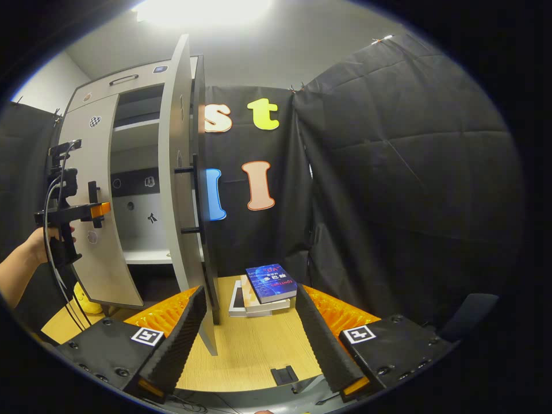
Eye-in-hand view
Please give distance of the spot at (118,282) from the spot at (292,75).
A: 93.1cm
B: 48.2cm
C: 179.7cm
C

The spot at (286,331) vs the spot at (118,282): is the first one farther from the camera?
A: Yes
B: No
A

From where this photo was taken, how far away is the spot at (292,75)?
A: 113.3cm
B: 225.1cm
A

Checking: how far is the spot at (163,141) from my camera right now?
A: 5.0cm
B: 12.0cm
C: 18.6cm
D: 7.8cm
C

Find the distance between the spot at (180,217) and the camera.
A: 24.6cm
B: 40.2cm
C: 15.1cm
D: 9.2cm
A

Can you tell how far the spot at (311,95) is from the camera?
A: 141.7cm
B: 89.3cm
B

